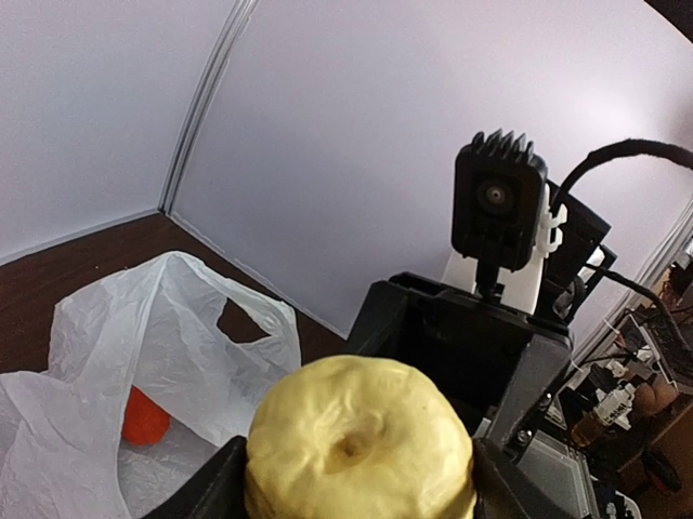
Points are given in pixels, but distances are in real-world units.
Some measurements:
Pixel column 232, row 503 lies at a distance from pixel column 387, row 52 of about 28.2 in.
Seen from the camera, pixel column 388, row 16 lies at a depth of 22.9 in.
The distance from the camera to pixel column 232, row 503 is 3.0 in.
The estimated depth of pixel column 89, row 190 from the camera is 22.6 in.
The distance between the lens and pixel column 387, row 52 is 23.9 in.
